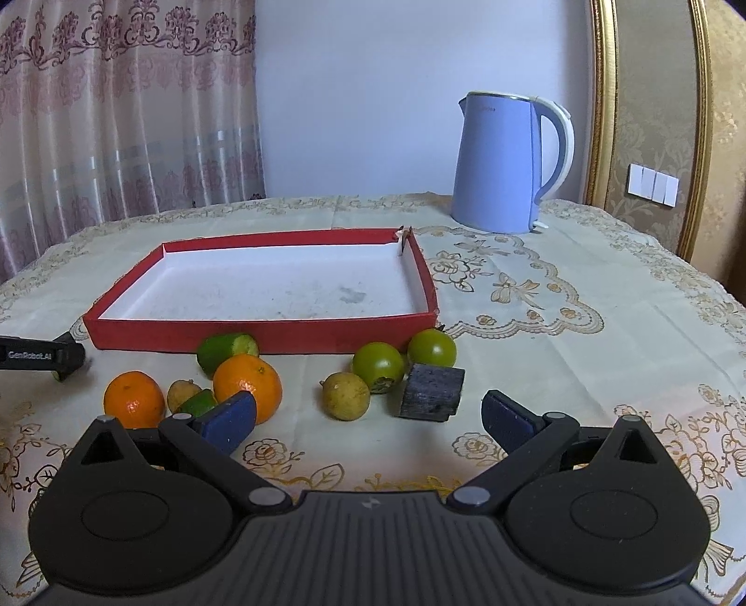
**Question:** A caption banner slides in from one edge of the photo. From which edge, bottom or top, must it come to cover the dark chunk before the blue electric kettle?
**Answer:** bottom

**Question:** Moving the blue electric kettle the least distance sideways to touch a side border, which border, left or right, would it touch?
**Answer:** right

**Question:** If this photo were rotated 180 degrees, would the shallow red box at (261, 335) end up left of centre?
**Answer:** no

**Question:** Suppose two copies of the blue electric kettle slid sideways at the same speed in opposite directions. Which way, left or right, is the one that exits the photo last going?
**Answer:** left

